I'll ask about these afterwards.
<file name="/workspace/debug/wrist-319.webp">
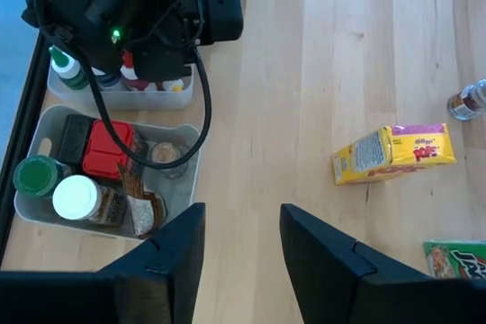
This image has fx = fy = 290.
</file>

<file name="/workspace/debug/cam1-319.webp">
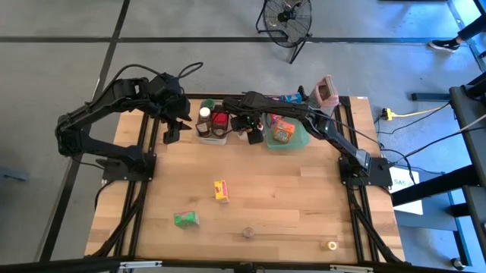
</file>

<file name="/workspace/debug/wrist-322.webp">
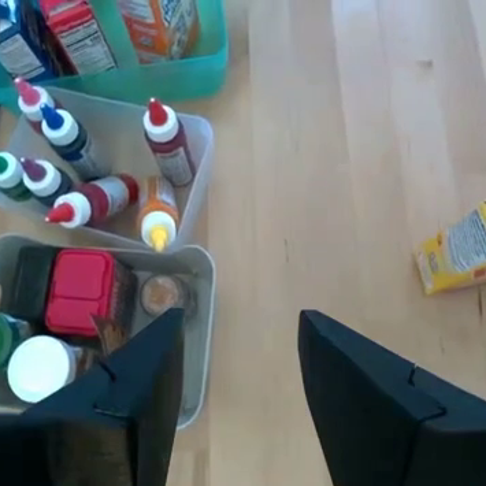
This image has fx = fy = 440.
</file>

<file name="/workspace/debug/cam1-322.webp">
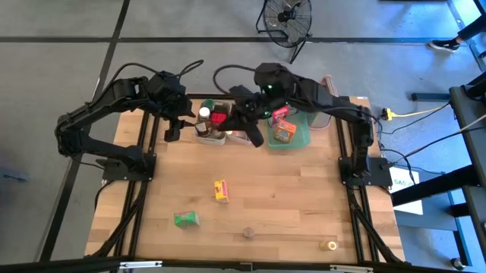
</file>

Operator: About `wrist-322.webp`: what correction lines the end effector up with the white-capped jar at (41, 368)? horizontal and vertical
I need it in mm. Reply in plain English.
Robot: In the wrist camera view, aligning the jaws with the white-capped jar at (41, 368) takes a move of 118 mm to the left and 123 mm down.
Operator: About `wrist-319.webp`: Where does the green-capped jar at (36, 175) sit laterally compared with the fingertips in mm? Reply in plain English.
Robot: Laterally, the green-capped jar at (36, 175) lies away from the gripper tips by 192 mm to the left.
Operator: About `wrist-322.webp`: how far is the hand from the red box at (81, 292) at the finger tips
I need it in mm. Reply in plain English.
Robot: The red box at (81, 292) lies roughly 255 mm from the fingertips.
